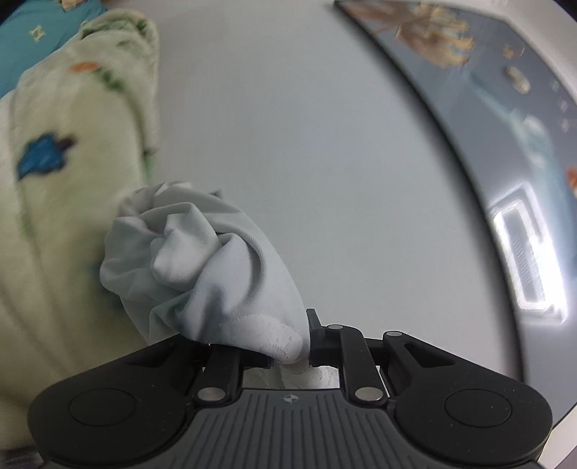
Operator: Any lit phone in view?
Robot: No
Operator: Find the white wall. Give the pixel, then the depth in metres.
Robot: x=288, y=144, 0.54m
